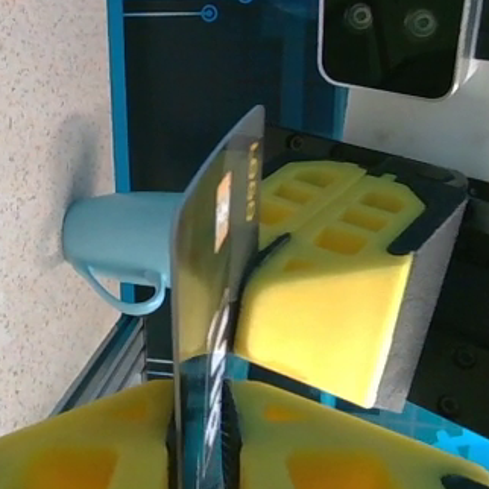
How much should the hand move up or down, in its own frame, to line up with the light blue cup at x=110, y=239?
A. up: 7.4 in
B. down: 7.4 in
B.
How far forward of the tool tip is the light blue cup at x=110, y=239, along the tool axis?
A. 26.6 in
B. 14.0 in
B.
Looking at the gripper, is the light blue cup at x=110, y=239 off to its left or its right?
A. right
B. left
B.
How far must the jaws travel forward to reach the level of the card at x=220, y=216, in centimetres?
1.2 cm
